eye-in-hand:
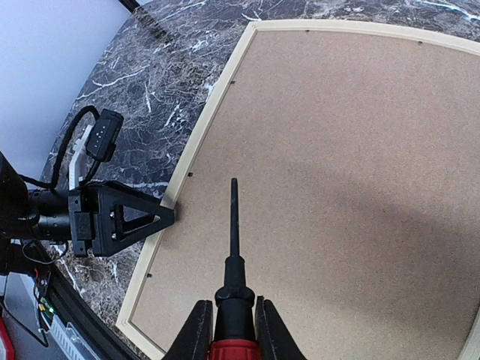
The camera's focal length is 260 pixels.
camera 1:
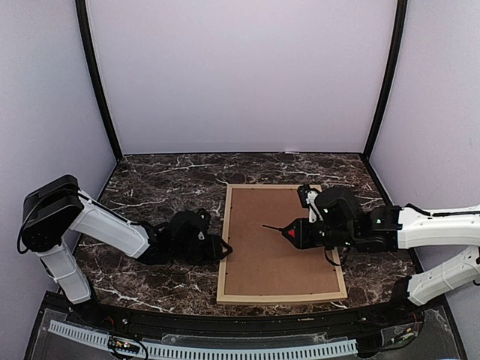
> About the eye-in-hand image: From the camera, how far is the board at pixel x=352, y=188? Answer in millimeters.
approximately 211 mm
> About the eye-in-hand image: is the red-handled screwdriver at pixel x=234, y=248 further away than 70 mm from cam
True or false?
true
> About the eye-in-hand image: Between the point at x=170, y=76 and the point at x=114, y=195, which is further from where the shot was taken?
the point at x=170, y=76
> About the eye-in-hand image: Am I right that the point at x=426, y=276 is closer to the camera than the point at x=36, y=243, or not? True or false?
true
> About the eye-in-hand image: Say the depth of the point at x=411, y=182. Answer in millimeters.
approximately 186 mm
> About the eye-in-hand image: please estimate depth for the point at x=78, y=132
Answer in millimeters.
approximately 499 mm
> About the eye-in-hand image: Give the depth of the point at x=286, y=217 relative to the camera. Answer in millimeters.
approximately 231 mm
